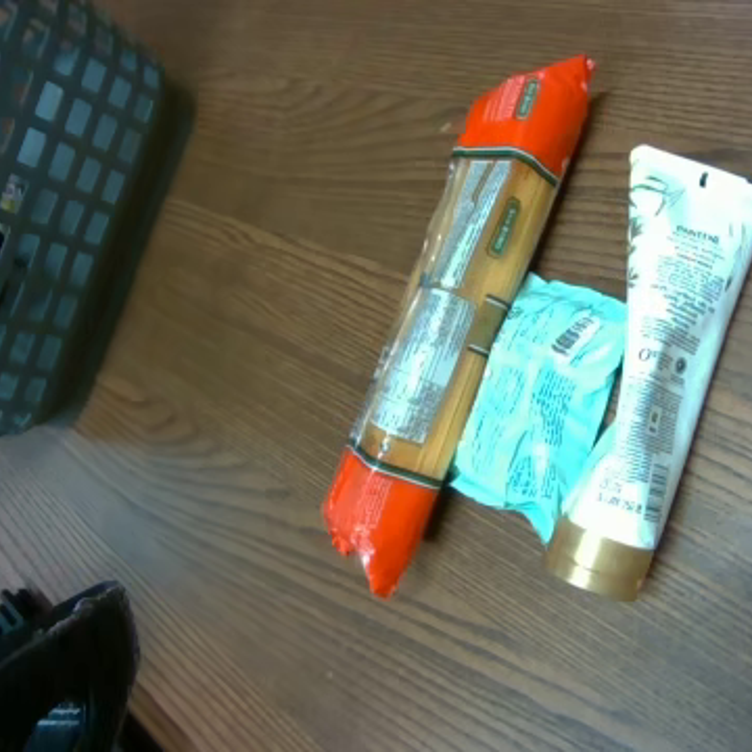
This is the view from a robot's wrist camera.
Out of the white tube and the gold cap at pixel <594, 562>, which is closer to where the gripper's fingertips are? gold cap
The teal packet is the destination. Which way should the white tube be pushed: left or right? left
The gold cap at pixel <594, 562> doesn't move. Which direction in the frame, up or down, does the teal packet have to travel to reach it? down
